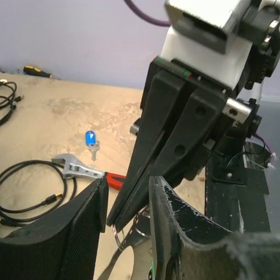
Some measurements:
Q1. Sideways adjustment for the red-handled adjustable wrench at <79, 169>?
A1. 0.12 meters to the left

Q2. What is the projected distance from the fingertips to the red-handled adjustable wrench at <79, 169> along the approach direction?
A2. About 0.23 meters

